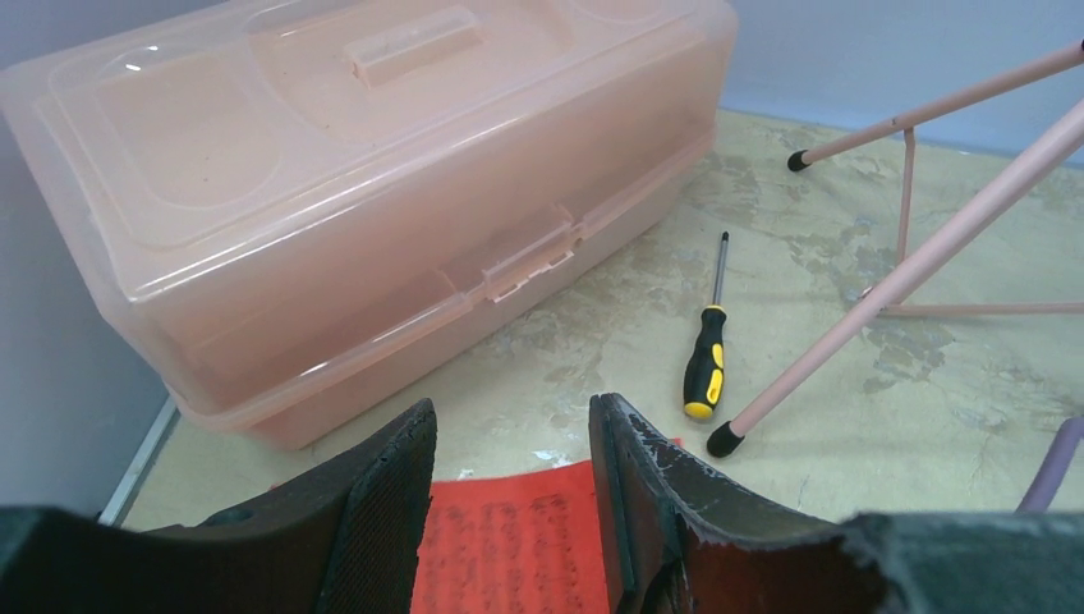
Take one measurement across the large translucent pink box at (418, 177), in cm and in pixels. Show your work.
True span ≈ 39.4 cm
Endpoints: (84, 278), (722, 86)
Span in pixels = √((722 - 84)² + (278 - 86)²) = 666 px
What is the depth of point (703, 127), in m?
0.42
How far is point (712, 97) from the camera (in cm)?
40.6
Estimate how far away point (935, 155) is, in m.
0.62
